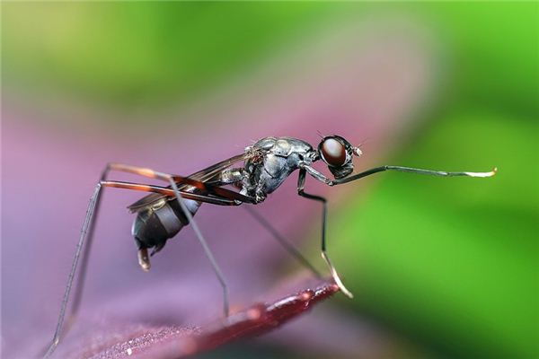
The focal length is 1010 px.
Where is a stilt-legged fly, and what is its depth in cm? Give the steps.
Position in the image: (214, 189)
Opposite edges: (77, 247), (494, 171)
Size in the image = √((494 - 77)² + (247 - 171)²) = 424 px
Real size ≈ 1.5 cm
Depth = focal length × real size / size in the image = 1010 × 1.5 / 424 = 3.6 cm
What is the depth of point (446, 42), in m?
0.040
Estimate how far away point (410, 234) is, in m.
0.033
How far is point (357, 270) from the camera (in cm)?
3.2
